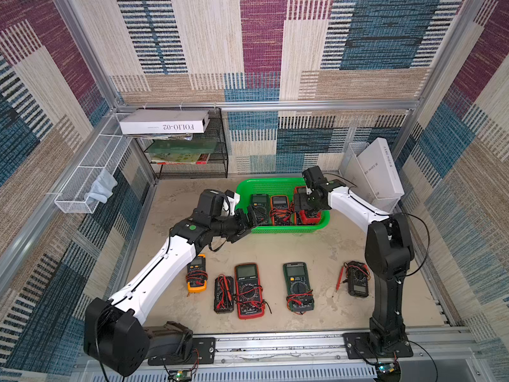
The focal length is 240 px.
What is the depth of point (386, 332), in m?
0.64
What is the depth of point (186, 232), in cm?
55.4
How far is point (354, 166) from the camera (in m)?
1.04
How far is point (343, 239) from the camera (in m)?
1.00
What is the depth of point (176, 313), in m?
0.83
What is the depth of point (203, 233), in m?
0.56
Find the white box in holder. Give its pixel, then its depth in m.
(377, 163), 0.983 m
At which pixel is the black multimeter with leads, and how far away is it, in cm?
(223, 285), 83.9 cm
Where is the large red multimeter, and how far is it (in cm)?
(248, 290), 83.0 cm
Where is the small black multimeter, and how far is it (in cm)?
(352, 290), 83.3 cm
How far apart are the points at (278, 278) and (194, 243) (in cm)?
45.7
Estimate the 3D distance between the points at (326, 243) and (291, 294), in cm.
27.3
